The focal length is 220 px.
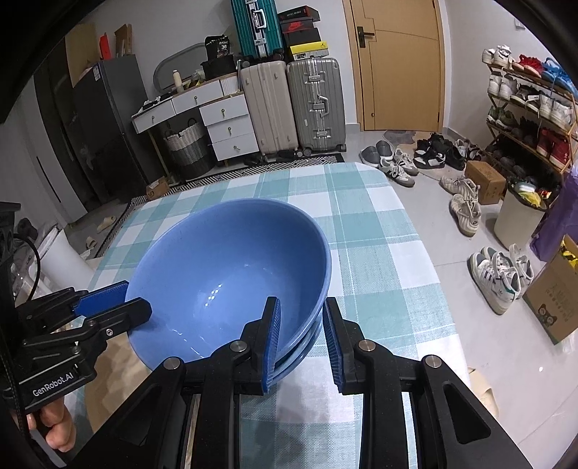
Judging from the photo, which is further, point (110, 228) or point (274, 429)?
point (110, 228)

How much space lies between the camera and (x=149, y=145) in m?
1.67

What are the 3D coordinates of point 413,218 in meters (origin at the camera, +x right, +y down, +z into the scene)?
(0.616, -0.159, 1.072)

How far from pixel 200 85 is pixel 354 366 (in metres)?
1.95

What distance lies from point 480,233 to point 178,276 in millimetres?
1330

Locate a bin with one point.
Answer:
[516, 213]

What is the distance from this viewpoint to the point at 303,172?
1.728ft

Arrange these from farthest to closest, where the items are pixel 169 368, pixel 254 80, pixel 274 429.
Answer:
pixel 254 80
pixel 274 429
pixel 169 368

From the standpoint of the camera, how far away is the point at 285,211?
7.77 inches

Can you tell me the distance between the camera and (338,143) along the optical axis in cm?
168.4

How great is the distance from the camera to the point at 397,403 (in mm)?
47

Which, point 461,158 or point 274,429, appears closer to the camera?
point 274,429

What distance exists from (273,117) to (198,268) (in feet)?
5.52

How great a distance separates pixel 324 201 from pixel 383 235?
0.462 ft

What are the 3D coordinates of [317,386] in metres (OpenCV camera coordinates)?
(0.020, 0.155, 0.211)

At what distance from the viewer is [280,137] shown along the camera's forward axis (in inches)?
65.43

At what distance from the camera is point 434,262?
0.86 m

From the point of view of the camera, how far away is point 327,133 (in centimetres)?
160.8
